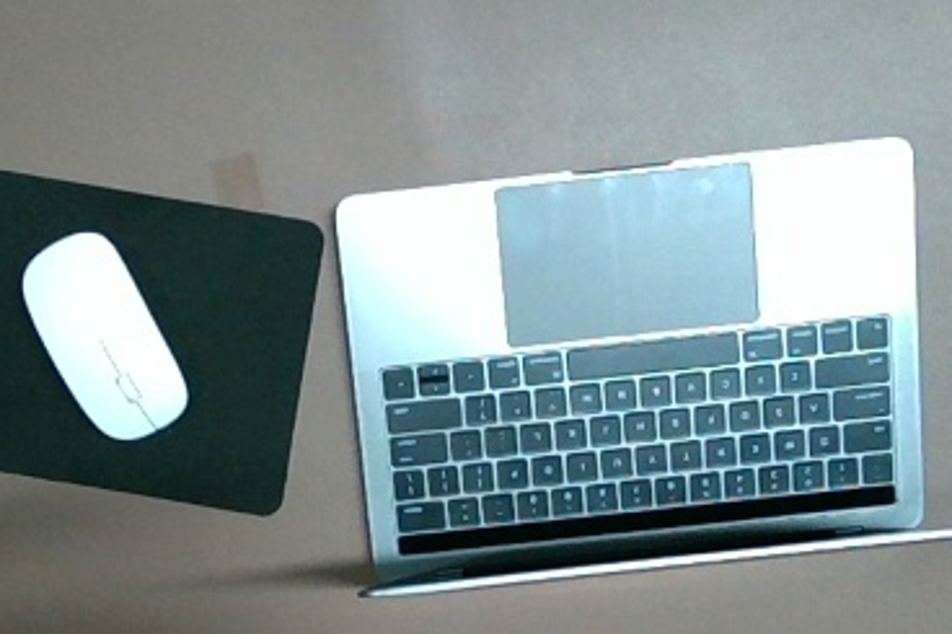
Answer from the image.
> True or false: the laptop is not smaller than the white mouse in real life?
true
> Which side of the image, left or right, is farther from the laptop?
left
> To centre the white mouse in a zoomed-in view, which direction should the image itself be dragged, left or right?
right
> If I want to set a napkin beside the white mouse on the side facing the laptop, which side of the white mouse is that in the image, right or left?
right
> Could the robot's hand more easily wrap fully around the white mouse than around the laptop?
yes
